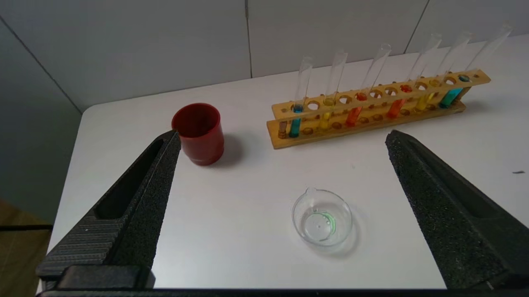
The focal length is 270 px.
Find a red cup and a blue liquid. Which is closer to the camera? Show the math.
Red cup: at (195, 123), depth ≈ 49.6 cm
Blue liquid: at (298, 107), depth ≈ 44.9 cm
Depths: 44.9 < 49.6
Closer: blue liquid
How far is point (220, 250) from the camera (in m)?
0.403
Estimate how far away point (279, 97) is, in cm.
58.4
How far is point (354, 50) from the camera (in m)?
0.646
